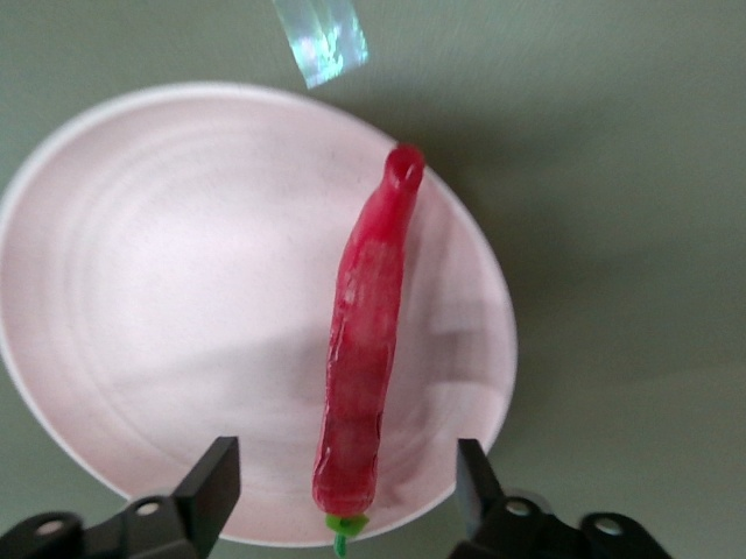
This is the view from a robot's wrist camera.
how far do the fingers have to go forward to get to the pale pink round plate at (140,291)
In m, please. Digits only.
0.02
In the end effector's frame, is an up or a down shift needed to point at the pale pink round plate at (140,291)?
up
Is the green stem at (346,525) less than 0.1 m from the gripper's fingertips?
Yes.
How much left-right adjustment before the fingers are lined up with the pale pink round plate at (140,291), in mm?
85 left
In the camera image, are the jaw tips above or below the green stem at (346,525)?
Above.
